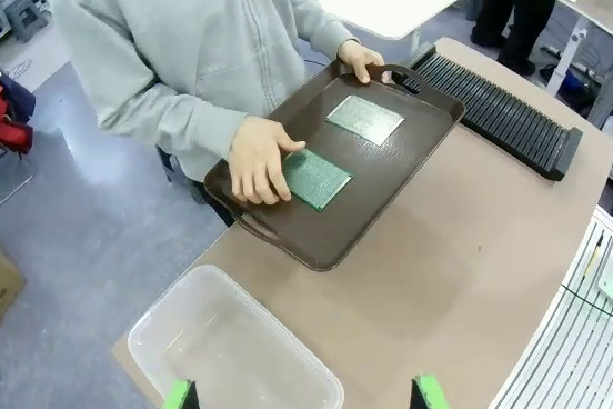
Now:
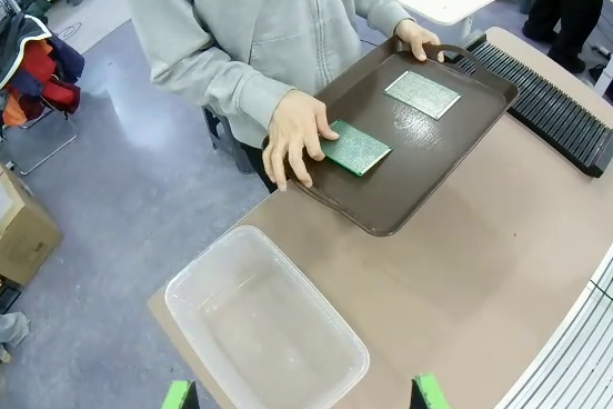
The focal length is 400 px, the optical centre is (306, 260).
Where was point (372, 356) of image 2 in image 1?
[345, 388]
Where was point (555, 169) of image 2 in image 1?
[515, 177]
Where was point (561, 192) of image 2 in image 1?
[523, 200]
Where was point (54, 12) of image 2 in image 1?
[4, 51]
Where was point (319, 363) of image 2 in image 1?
[292, 399]
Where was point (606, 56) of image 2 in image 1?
[556, 55]
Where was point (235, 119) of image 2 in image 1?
[186, 154]
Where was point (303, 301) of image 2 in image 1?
[270, 337]
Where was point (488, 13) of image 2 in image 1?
[435, 24]
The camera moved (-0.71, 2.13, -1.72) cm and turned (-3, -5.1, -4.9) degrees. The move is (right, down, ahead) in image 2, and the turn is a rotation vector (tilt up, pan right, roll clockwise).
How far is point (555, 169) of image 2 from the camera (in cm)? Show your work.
In image 1: (515, 177)
Lens distortion: too large to triangulate
Depth: about 75.8 cm
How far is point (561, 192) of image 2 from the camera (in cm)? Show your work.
In image 1: (523, 200)
Lens distortion: too large to triangulate
Depth: about 73.8 cm
